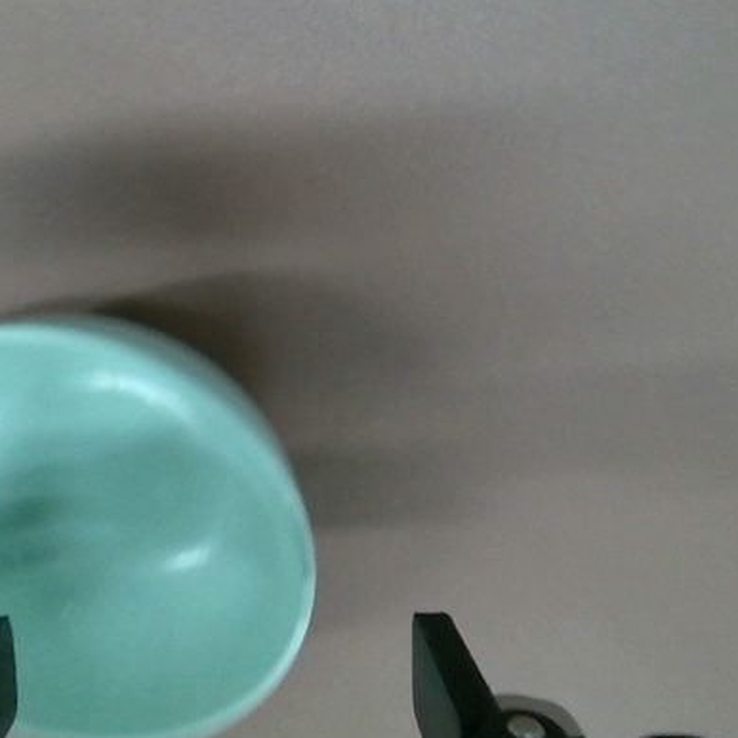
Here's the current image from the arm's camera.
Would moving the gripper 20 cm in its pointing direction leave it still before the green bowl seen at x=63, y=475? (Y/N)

N

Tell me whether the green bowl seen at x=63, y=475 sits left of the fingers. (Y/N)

Y

